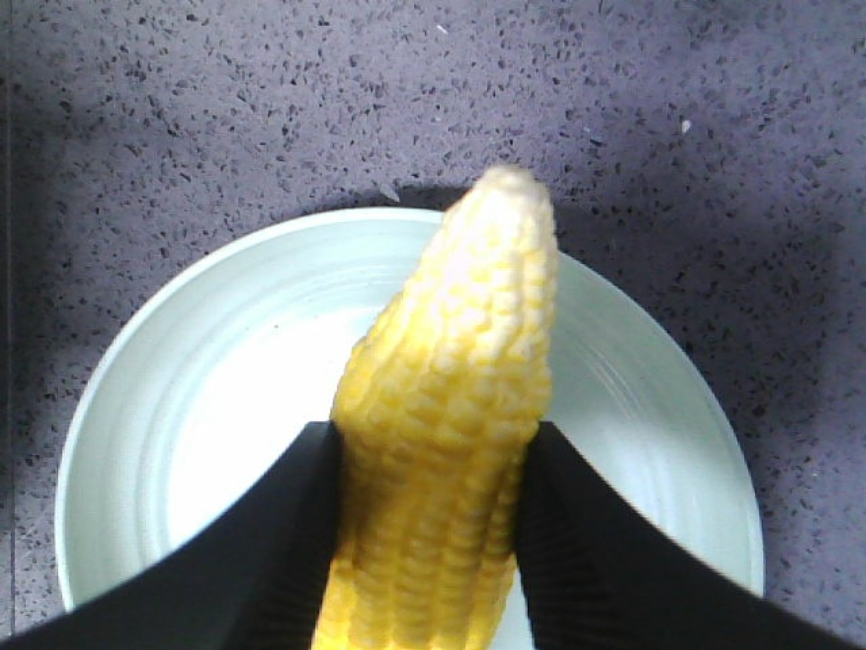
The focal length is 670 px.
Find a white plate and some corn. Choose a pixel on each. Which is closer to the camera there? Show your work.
White plate: pixel (233, 355), depth ≈ 20.3 cm
Corn: pixel (443, 392), depth ≈ 10.5 cm
Comparison: 10.5 < 20.3
Closer: corn
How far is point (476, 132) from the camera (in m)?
0.198
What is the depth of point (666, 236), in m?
0.195
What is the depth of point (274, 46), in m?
0.203
